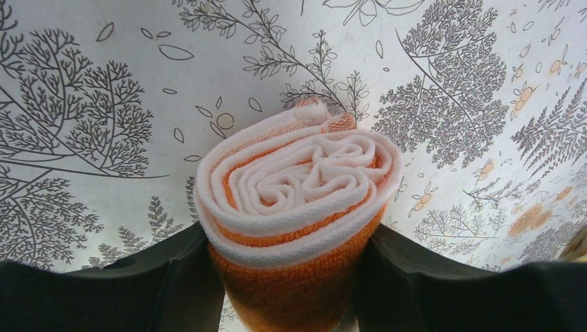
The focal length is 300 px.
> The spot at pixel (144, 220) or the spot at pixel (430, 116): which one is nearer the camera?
spot at pixel (144, 220)
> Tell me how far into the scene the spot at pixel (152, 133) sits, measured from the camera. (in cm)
11.5
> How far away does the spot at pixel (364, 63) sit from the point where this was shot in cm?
13.6
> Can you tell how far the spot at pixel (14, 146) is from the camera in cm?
9.9
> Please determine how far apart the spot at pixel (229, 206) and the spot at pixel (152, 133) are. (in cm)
4.5
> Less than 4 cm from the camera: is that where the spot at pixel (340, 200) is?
Nope
